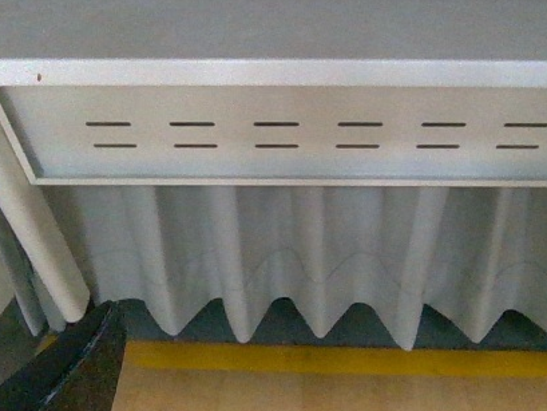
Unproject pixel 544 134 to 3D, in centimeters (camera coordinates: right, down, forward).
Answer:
(27.3, -7.1, 52.8)

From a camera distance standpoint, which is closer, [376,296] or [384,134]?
[384,134]

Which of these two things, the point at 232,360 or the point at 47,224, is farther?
the point at 232,360

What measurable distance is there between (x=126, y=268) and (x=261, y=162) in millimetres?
321

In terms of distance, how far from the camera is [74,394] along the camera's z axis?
81mm

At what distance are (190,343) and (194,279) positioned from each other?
0.126 meters

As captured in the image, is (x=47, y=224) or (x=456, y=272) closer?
(x=47, y=224)

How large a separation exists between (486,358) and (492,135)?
1.458 feet

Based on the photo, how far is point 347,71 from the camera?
0.386m

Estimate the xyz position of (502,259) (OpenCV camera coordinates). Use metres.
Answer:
(0.318, 0.074, 0.735)

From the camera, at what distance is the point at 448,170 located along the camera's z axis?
56.0cm

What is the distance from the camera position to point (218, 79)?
38.6 centimetres

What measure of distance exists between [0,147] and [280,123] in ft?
0.919

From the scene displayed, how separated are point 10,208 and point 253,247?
308 mm

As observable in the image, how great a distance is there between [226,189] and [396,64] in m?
0.318

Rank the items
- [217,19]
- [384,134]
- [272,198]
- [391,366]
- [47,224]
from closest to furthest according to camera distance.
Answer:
[217,19] < [384,134] < [47,224] < [272,198] < [391,366]

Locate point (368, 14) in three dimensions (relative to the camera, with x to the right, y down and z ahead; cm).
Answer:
(8.0, -16.1, 44.4)

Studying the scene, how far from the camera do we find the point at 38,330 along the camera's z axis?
2.547 feet

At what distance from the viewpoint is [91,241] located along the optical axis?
29.49 inches

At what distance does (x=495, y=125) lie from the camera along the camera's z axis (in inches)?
20.05

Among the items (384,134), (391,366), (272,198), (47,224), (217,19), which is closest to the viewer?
(217,19)

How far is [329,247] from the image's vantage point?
2.304 feet

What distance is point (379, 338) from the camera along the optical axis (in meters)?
0.840
